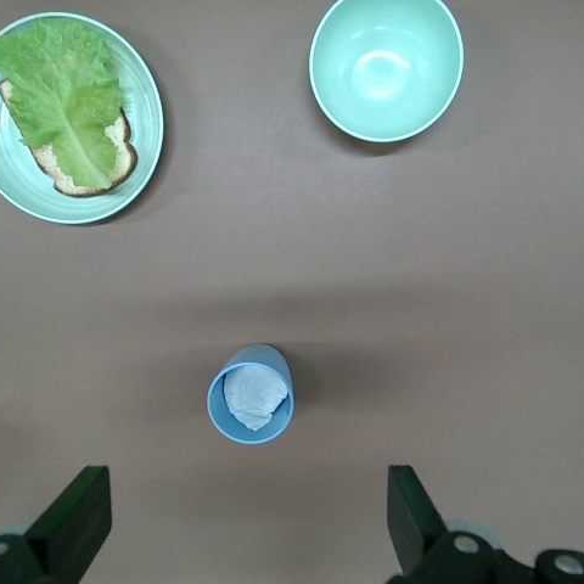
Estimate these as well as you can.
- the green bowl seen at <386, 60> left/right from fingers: Right 11 cm.
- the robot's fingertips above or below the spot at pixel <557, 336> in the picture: Below.
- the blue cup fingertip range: 30 cm.
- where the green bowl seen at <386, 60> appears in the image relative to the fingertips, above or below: Above.
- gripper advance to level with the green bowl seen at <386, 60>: 31 cm.
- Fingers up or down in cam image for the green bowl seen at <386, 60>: Up.
